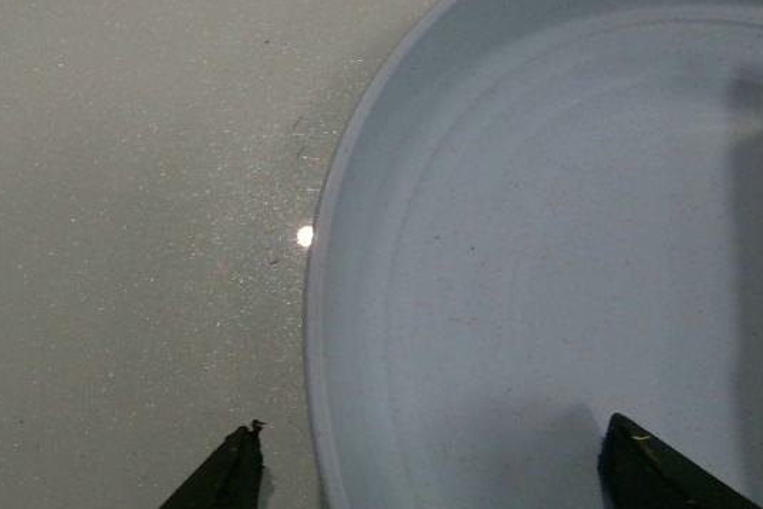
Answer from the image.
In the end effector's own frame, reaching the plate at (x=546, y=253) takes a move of 3.0 cm right, 1.8 cm up and 3.2 cm forward.
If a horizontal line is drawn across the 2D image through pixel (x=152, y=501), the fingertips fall above it.
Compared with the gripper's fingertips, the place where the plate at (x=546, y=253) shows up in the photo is higher.
